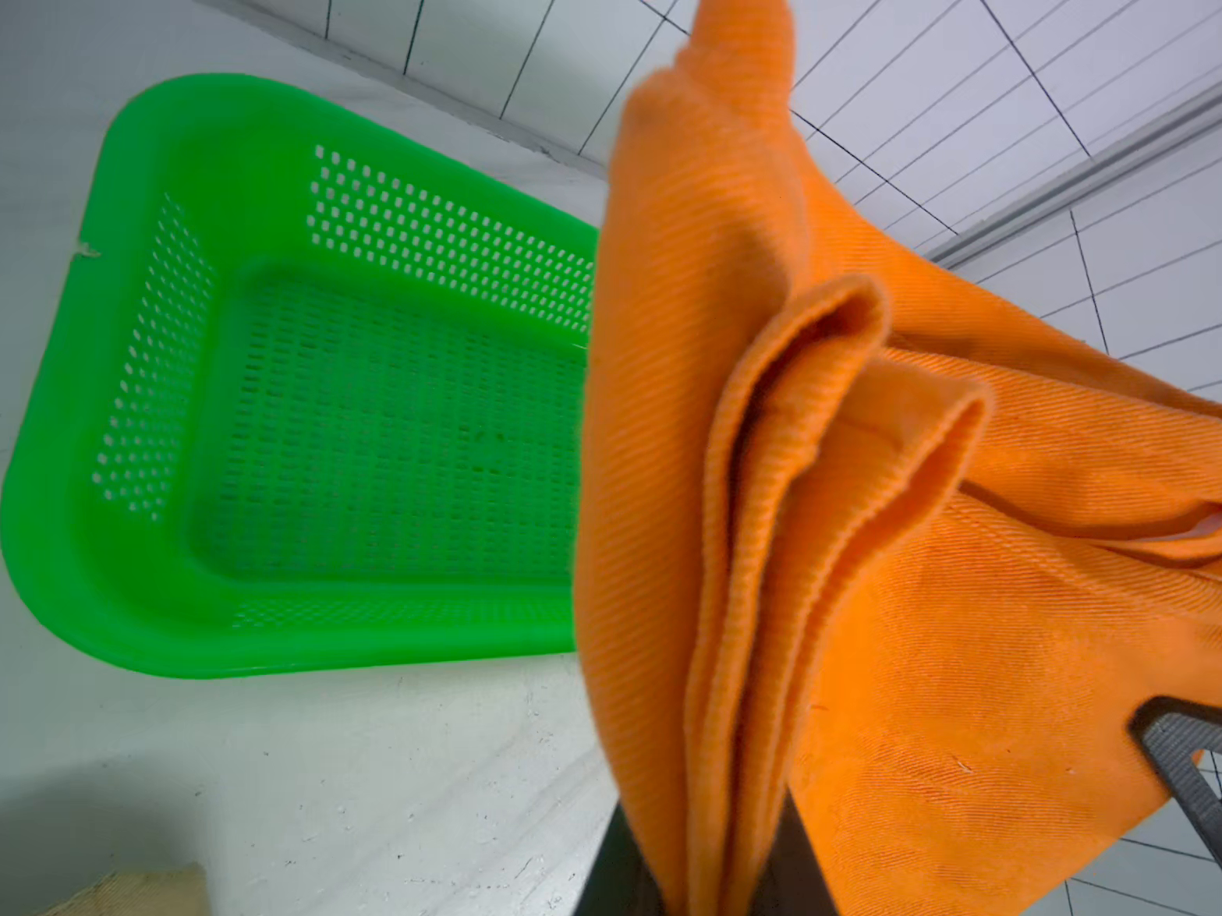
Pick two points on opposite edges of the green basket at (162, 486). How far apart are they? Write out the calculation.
Real size: about 27.0 cm
Opposite edges: (280, 673), (315, 95)
Apparent size = sqrt((315 - 280)^2 + (673 - 95)^2) = 579 px
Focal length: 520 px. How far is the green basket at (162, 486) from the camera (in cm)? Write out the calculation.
Depth = focal length * real size / apparent size = 520 * 27.0 / 579 = 24.2 cm
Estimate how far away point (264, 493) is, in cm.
30.1
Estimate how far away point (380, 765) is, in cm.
31.2
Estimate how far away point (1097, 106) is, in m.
0.56
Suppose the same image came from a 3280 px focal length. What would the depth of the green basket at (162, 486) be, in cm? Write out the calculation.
Depth = focal length * real size / apparent size = 3280 * 27.0 / 579 = 153.0 cm
